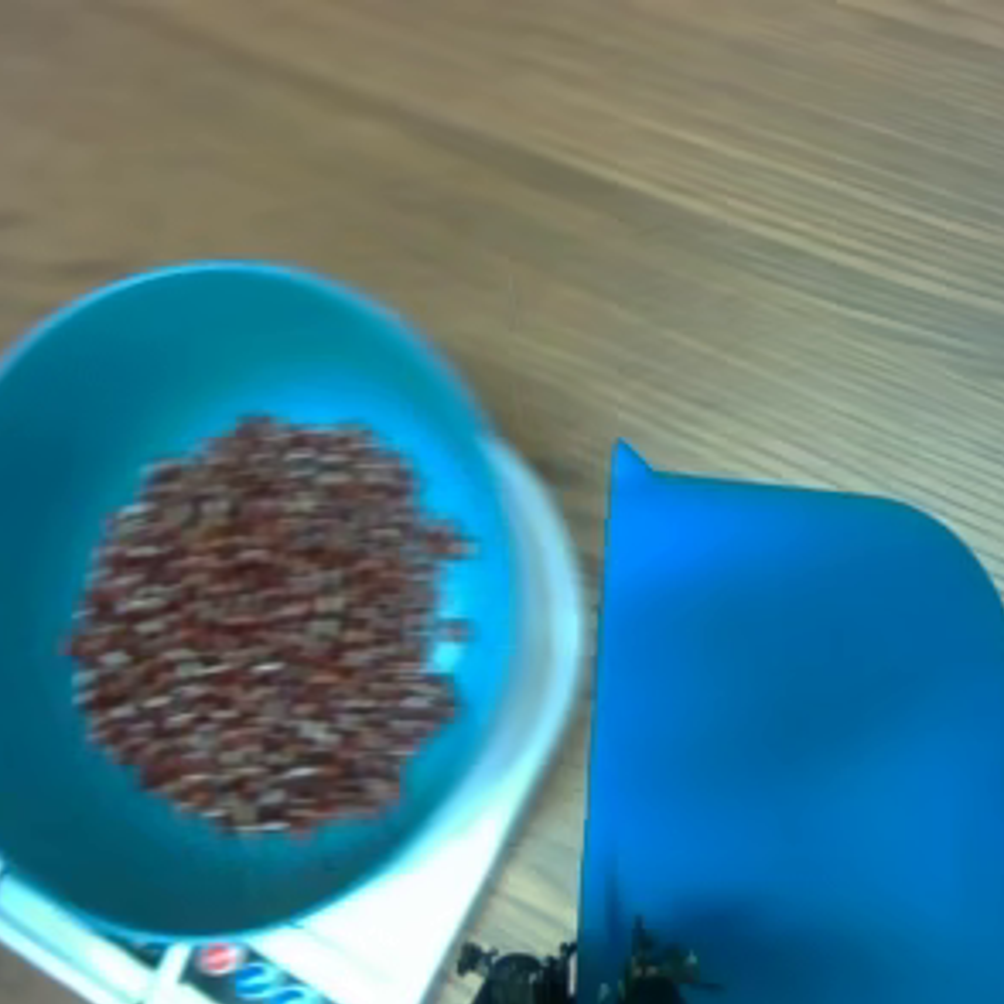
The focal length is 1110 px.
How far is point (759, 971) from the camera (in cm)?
9.8
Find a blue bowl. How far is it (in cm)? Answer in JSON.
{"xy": [196, 346], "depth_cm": 30.5}
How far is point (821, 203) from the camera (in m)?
0.355
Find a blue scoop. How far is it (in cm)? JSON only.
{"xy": [811, 770], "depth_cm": 10.0}
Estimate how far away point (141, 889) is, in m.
0.284
